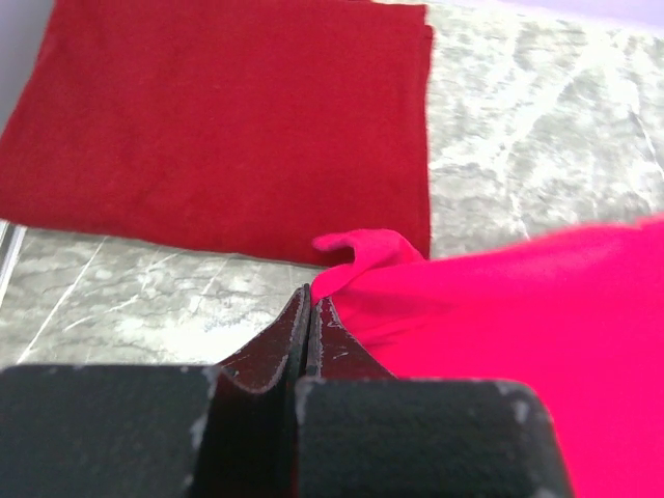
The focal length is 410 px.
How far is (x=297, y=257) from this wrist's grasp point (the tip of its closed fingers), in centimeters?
11.3

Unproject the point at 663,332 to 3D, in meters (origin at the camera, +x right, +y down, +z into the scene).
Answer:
(0.188, 0.046, 0.227)

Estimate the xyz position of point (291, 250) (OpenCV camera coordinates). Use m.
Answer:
(-0.025, -0.001, 0.256)

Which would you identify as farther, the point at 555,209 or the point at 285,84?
the point at 555,209

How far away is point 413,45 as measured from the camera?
0.986 ft

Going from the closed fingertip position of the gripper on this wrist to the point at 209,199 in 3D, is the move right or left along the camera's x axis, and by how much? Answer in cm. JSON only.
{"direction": "left", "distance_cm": 6.8}

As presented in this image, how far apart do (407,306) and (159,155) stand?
0.577ft

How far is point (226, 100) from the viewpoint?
0.887ft

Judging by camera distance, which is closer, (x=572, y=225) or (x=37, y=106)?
(x=37, y=106)

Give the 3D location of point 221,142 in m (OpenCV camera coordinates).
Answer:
(-0.070, -0.070, 0.259)

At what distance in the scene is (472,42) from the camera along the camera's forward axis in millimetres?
342

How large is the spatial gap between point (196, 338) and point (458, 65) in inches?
11.47

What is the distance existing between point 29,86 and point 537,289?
334mm

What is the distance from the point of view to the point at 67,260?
257 mm

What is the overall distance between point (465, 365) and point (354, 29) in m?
0.248

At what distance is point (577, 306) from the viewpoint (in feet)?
0.761

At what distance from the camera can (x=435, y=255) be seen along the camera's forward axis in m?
0.281

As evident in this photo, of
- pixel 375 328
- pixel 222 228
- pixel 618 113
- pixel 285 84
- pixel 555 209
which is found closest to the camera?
pixel 375 328

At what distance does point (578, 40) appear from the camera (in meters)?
0.353

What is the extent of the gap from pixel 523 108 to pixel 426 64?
0.086m

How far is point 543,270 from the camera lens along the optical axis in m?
0.229

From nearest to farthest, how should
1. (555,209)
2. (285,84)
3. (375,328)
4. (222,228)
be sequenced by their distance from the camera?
(375,328), (222,228), (285,84), (555,209)

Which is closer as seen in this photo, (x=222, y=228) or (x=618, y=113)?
(x=222, y=228)

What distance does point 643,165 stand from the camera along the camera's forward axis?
0.320 metres

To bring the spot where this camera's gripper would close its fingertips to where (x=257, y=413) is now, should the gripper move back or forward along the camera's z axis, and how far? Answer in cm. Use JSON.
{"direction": "back", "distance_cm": 10.4}

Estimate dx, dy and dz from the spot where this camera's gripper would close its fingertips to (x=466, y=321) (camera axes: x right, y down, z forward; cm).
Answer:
(8.3, 2.2, 8.1)

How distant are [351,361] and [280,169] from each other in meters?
0.193
